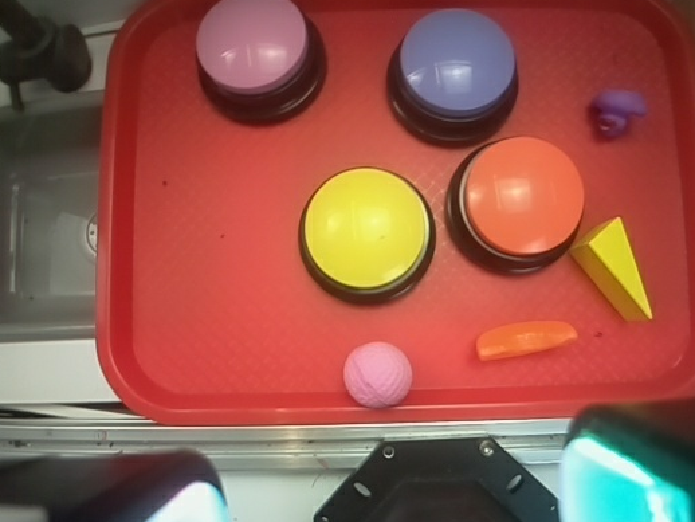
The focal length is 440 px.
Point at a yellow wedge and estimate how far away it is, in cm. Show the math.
Location: (615, 265)
Opposite edges: (592, 282), (638, 267)
Apparent size = √((638 - 592)² + (282 - 267)²) = 48 px
Real size ≈ 2.9 cm
Depth = focal length × real size / apparent size = 440 × 2.9 / 48 = 26.6 cm
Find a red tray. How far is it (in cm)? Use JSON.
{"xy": [205, 354], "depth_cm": 28.5}
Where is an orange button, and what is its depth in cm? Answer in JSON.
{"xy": [522, 200], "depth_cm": 25.8}
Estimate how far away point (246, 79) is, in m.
0.265
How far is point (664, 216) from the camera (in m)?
0.297
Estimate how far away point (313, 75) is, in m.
0.282
